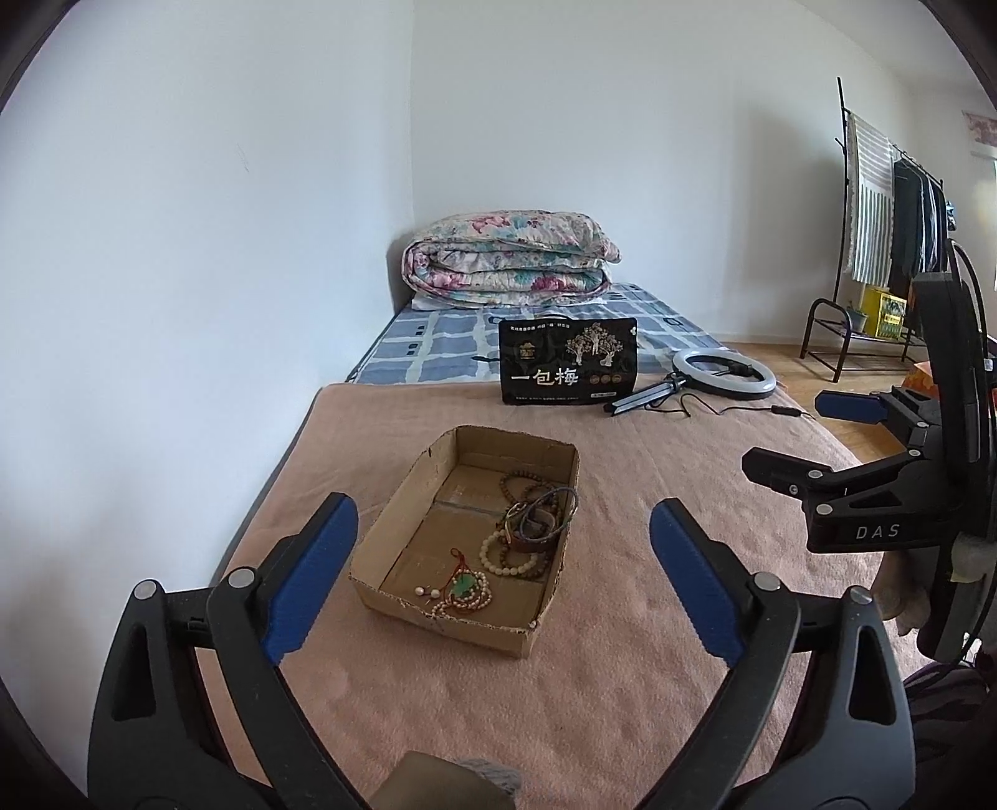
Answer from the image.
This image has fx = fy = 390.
Prompt: What's your best estimate of how long the black snack bag near <569, 361> is (centimetres)? Digits only.
Response: 24.4

Prompt: How wide does the black snack bag near <569, 361> measure (centimetres)? Digits only.
Response: 15.1

Prompt: Measure how far the open cardboard box near <399, 516> and the folded floral quilt near <507, 259> are from each other. Measure in centimetres. Digits only.
Response: 104.5

Prompt: Quick one: depth of the open cardboard box near <399, 516> (centimetres)? Digits only.
Response: 38.0

Prompt: Using depth, how far is the green pendant near <464, 587> from the black snack bag near <569, 361> (centimetres)? Digits only.
Response: 41.7

Prompt: Which is closer: the black snack bag near <569, 361>, the green pendant near <464, 587>?
Response: green pendant

